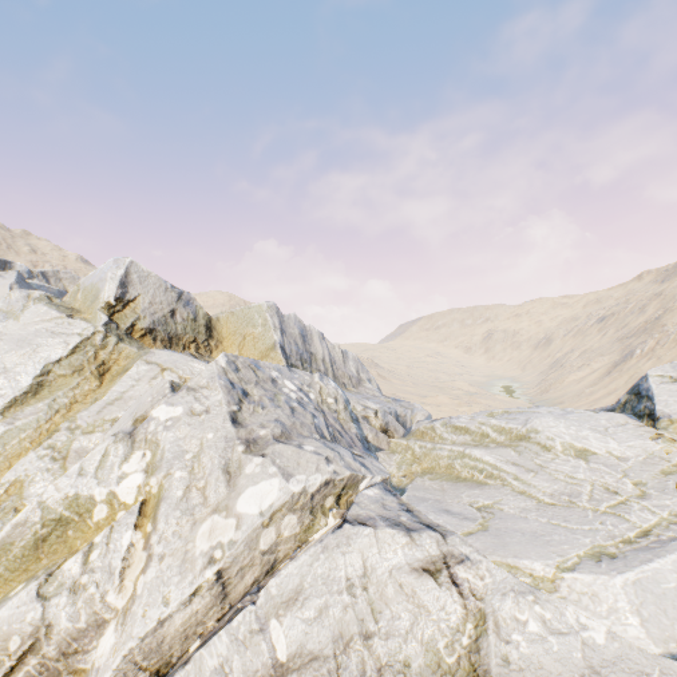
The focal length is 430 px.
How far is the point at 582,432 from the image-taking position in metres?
11.9

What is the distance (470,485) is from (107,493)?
28.7 ft

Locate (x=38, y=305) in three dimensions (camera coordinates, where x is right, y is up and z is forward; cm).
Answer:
(-1130, 117, 1583)

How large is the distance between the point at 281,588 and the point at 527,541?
16.4 feet

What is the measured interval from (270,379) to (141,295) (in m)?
8.59

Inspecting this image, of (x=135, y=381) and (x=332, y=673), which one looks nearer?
(x=332, y=673)

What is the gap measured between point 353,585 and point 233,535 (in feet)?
6.52

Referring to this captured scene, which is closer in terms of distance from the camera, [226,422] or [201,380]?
[226,422]

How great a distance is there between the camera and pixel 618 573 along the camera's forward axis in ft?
22.1

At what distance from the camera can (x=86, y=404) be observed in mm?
14108

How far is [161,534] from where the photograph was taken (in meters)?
6.57

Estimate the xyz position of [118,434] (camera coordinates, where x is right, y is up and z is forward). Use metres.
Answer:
(-4.53, -1.99, 8.63)

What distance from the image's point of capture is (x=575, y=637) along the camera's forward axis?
4504mm

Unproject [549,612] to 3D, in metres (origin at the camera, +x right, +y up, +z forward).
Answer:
(2.32, -3.04, 4.71)

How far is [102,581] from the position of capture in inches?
245

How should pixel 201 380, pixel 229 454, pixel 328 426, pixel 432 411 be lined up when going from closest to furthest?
pixel 229 454 < pixel 201 380 < pixel 328 426 < pixel 432 411

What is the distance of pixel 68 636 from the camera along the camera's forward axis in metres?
6.09

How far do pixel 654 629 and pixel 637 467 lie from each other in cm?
497

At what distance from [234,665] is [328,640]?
1.23m

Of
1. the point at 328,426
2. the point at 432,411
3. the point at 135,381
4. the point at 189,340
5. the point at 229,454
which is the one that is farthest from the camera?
the point at 432,411

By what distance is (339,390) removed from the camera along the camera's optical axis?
50.7 feet

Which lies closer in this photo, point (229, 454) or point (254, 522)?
point (254, 522)

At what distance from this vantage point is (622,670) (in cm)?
424
